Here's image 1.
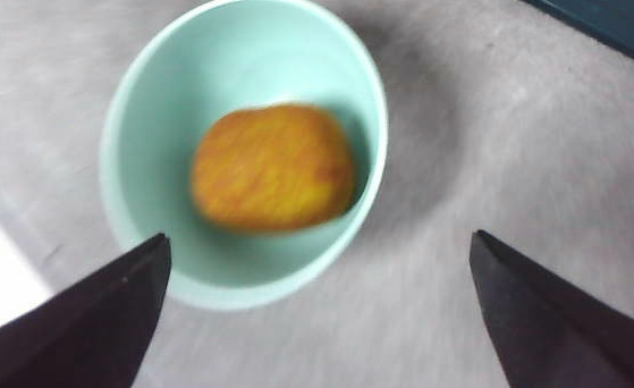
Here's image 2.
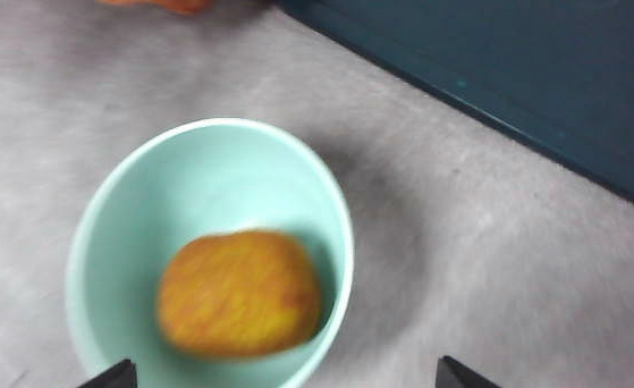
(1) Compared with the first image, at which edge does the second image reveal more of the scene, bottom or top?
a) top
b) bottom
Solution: a)
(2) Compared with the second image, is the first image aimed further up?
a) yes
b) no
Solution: b)
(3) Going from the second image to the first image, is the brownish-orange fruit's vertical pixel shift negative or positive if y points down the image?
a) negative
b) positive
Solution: a)
